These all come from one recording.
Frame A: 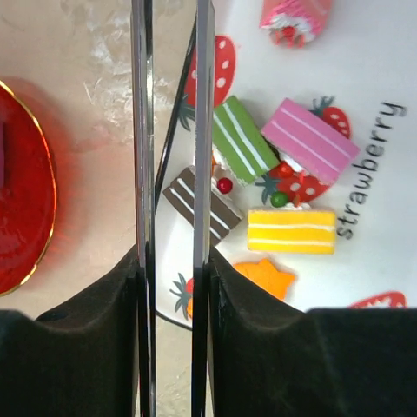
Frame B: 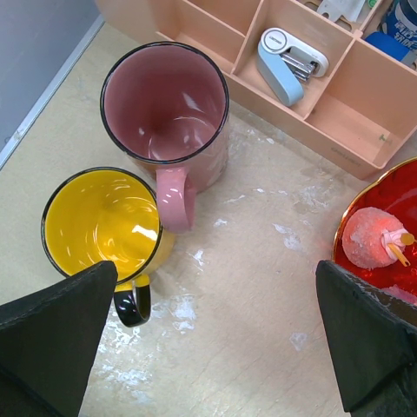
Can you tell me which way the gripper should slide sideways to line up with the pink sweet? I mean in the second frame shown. Right
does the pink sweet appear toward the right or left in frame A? Right
